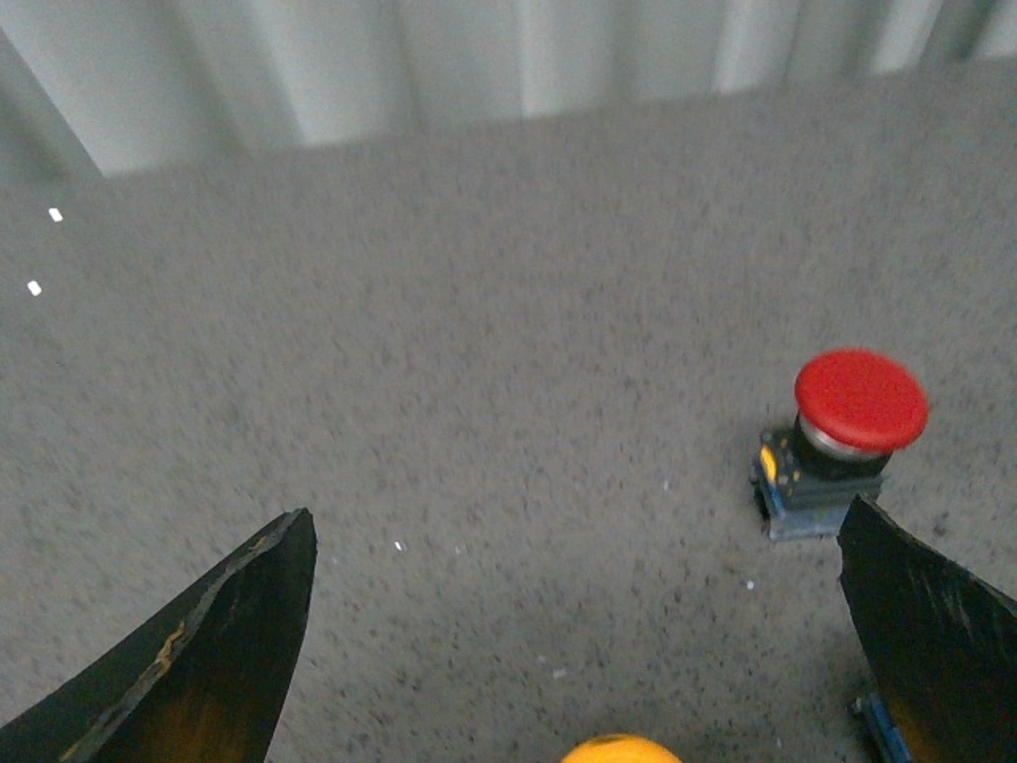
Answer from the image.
Question: how wide is the red button, more than 8 centimeters? Return a boolean.
Answer: false

Question: Estimate the distance from the camera to the red button. [cm]
Answer: It's roughly 19.2 centimeters from the lens.

